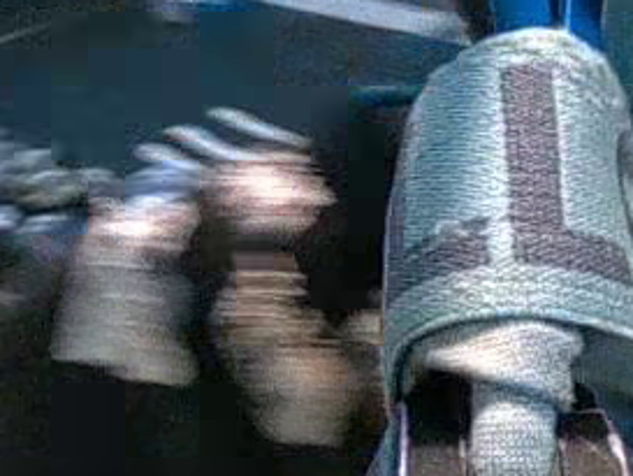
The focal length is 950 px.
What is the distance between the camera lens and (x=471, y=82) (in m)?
0.103

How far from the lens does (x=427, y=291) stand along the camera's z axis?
0.088m

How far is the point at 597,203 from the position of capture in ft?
0.303

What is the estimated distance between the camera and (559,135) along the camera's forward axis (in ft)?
0.314

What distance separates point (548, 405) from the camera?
8.2 centimetres

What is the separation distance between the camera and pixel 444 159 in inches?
3.86

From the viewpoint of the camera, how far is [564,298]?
8.4cm

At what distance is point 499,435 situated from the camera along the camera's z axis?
80mm

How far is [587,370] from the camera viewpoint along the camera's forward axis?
0.298ft
